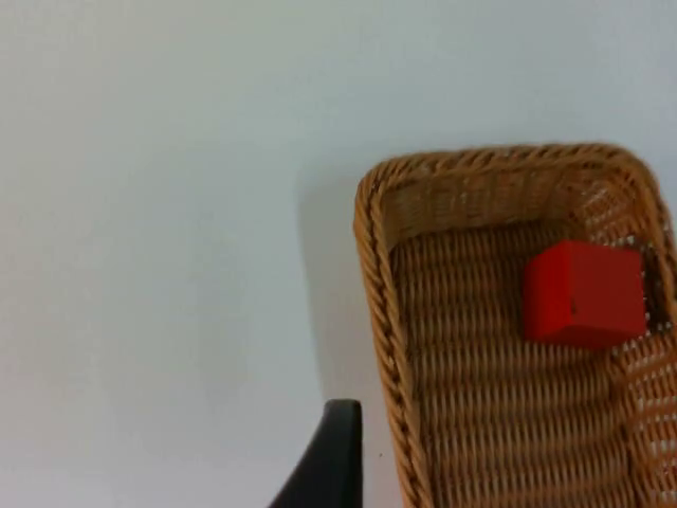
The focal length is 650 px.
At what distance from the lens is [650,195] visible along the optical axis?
39.9 cm

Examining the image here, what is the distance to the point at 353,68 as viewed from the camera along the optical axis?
1.514 feet

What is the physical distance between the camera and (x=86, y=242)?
395 mm

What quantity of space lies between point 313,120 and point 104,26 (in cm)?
15.1

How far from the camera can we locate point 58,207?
1.305 ft

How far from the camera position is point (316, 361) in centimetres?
39.7

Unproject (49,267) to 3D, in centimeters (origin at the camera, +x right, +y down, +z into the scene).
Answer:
(-17.3, 0.1, 38.7)

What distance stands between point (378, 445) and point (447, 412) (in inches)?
1.82

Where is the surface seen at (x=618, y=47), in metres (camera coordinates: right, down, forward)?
(0.214, -0.170, 0.508)

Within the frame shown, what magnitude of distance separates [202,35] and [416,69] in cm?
15.2

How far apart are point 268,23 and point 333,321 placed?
0.711 feet

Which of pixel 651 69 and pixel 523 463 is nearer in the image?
pixel 523 463

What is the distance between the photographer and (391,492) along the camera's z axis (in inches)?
15.02

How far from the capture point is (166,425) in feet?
1.222

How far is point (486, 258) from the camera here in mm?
423

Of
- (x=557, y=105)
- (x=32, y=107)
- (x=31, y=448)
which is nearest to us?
(x=31, y=448)

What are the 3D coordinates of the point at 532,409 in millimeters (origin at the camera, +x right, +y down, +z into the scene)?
(116, 87, 398)

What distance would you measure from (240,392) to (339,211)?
0.133m

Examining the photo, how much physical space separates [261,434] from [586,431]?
198 mm

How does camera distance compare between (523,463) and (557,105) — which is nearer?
(523,463)

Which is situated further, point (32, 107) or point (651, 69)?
point (651, 69)

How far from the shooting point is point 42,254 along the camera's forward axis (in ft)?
1.274

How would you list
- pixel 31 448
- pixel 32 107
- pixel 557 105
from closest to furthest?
pixel 31 448
pixel 32 107
pixel 557 105
